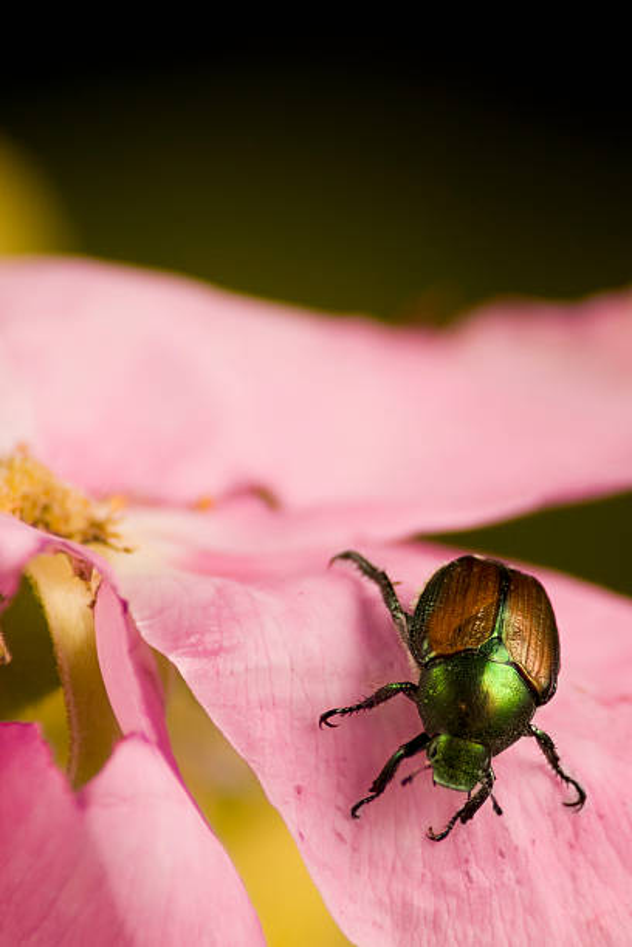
Please determine how far apart the spot at <631, 721> and the beetle at <468, 676> are. Report lengths in mm. Roughly is fine. Answer in JSON. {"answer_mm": 7}
Which of the spot at <490, 486> or the spot at <595, 797> is the shorter distance from the camera? Answer in JSON. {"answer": "spot at <595, 797>"}
What's the distance from my viewpoint to the beetle at <468, 676> (mm)? Roughly is fine. Answer in JSON. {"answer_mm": 77}
Is the camera more than 47 millimetres away from the spot at <631, 721>? Answer in JSON. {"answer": true}
Please report the distance between the lens and the spot at <340, 683>. Report lengths in mm. Roughly is fine. Answer in JSON. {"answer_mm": 75}
